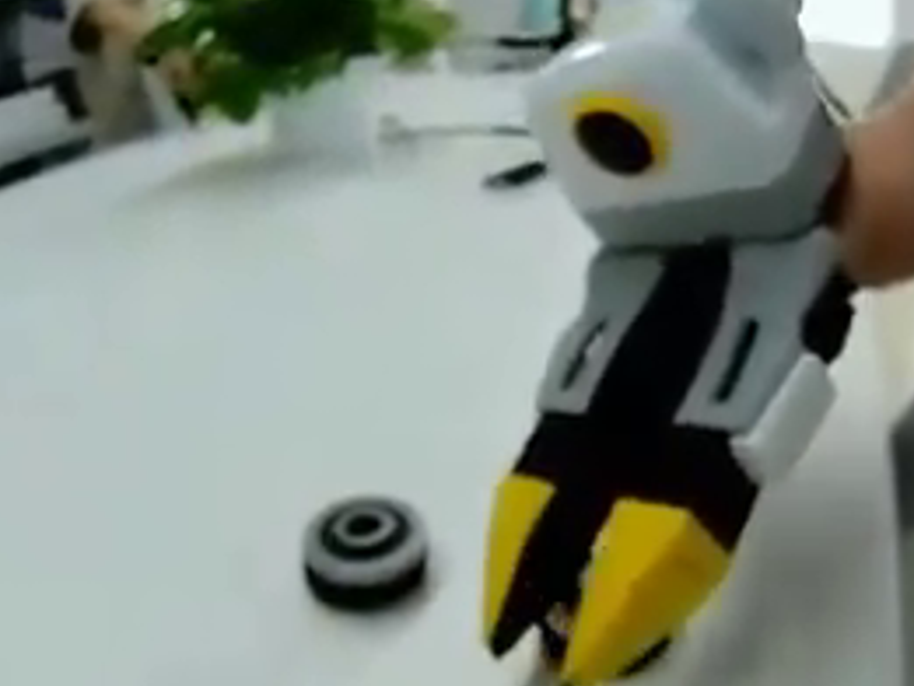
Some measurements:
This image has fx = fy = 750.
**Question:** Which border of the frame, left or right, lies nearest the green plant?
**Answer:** left

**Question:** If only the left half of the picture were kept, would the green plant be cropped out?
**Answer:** no

